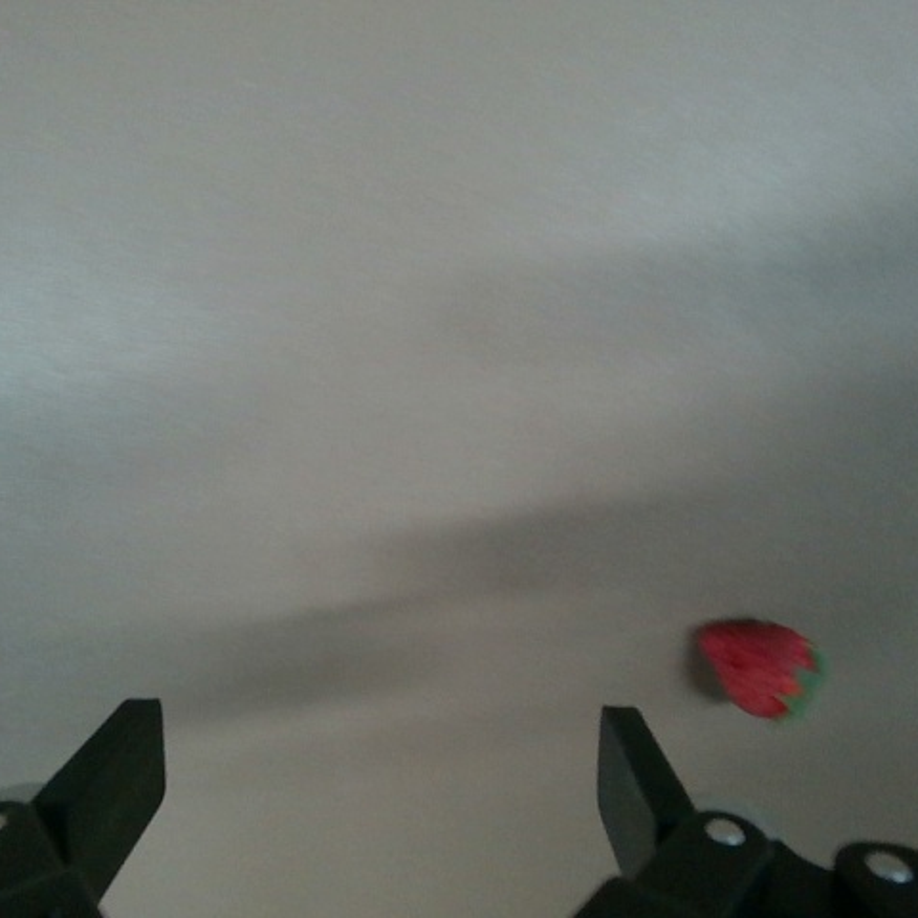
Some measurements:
Q1. does the gripper need to shift left to line up with the red strawberry near (769, 668)
Yes or no?
A1. No

Q2. How far ahead of the fingertips, in the direction they point, is the red strawberry near (769, 668), in centimeters? Reply in plain English.
A2. Projected onto the approach axis, the distance from the fingertips to the red strawberry near (769, 668) comes to 6.9 centimeters.

